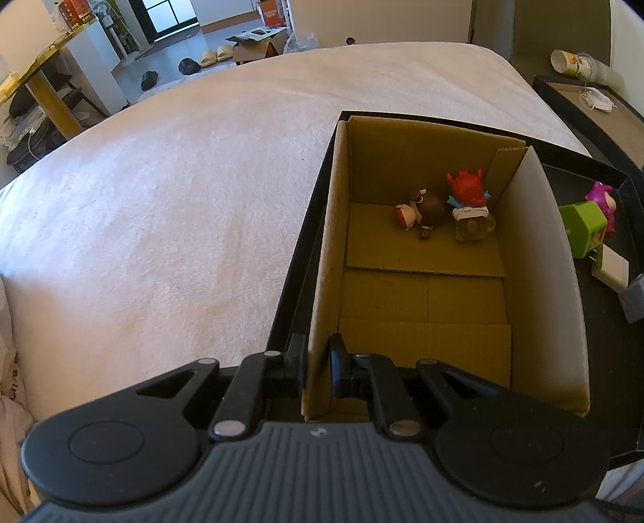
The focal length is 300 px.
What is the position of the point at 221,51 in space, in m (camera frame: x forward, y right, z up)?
(1.269, -0.528, 1.207)

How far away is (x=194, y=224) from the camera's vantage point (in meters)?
0.275

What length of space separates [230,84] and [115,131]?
234mm

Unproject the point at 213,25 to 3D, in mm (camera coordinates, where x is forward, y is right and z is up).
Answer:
(1594, -785, 1839)

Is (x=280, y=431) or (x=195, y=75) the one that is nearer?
(x=280, y=431)

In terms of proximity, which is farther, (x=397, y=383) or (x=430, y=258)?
(x=430, y=258)

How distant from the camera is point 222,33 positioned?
1.558 metres

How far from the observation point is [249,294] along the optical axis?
23.1 cm

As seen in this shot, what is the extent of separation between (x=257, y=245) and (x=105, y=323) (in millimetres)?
174

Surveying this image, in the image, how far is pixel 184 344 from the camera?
21.7 cm

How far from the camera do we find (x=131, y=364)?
0.700ft

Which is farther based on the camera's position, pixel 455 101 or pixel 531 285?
pixel 455 101

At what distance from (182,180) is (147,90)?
1.601 meters

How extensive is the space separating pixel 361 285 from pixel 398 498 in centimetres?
18.0

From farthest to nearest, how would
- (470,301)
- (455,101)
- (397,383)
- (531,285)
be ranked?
(455,101) → (470,301) → (531,285) → (397,383)

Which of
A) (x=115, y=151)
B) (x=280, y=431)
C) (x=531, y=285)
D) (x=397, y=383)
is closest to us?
(x=280, y=431)

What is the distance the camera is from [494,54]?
1.168 feet

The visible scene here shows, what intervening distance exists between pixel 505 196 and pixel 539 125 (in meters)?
0.210

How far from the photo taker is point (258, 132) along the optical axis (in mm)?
328

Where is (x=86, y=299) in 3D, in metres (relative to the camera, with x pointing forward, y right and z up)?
(0.255, -0.252, -0.033)

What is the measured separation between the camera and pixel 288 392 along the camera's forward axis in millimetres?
94

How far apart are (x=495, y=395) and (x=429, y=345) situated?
129mm

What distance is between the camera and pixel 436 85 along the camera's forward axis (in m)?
0.332
